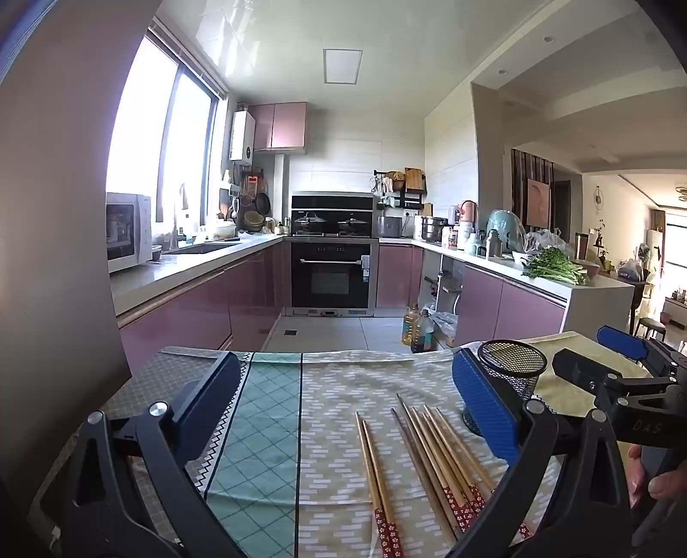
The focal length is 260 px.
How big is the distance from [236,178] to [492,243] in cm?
236.4

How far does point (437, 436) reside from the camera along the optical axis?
0.250 m

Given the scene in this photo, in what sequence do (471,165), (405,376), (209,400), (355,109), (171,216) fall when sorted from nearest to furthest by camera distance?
(209,400) → (405,376) → (171,216) → (471,165) → (355,109)

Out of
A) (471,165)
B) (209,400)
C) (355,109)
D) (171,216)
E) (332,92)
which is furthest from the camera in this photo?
(355,109)

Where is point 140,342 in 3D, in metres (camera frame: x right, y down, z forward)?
(-0.491, 0.154, 0.474)

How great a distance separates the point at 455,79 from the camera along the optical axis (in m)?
1.677

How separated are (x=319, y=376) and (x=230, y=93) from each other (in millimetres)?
2745

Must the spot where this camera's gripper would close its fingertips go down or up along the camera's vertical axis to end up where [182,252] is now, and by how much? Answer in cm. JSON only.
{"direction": "up", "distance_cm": 18.6}

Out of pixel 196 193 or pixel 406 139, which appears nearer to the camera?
pixel 196 193

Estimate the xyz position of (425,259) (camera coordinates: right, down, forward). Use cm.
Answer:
(70.0, -16.2, 225.6)

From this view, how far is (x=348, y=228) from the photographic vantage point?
261.1 centimetres

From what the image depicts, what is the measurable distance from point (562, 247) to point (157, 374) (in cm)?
154.9

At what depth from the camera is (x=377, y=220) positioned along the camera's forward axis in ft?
9.265

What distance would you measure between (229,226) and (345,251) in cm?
109.3

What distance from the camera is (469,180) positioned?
74.30 inches

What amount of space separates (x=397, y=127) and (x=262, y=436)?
10.803 ft

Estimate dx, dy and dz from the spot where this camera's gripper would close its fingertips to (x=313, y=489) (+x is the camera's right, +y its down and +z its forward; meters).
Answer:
(-0.029, 0.158, 0.052)

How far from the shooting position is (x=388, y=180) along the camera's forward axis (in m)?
2.845

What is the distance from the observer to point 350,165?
9.381 ft

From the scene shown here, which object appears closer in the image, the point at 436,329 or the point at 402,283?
the point at 436,329

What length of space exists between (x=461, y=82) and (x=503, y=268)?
1.841 m

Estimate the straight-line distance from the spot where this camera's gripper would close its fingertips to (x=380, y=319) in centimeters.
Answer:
251.6

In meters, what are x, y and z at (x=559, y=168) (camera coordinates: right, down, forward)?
(3.570, -1.822, 3.044)

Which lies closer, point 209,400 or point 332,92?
point 209,400

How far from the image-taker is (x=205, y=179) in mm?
2070

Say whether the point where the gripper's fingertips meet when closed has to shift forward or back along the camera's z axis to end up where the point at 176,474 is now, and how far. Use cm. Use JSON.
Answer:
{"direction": "back", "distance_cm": 9.2}

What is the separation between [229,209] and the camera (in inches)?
87.76
